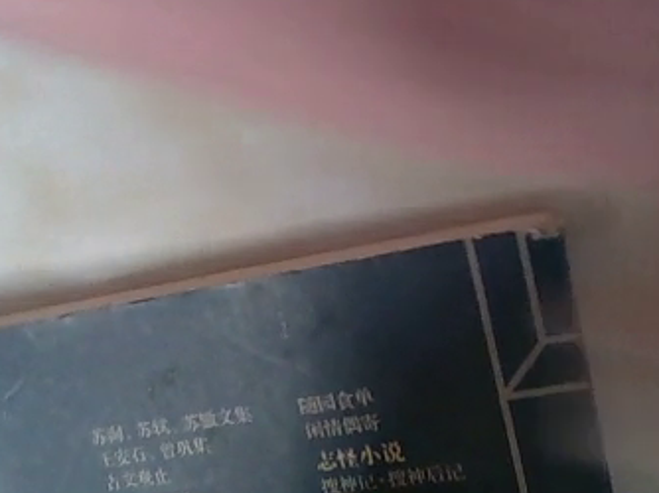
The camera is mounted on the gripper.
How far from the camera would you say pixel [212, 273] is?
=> 0.10 metres
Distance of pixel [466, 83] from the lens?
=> 0.09 metres
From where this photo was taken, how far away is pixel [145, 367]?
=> 0.10 metres
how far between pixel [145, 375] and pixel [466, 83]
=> 0.05 metres
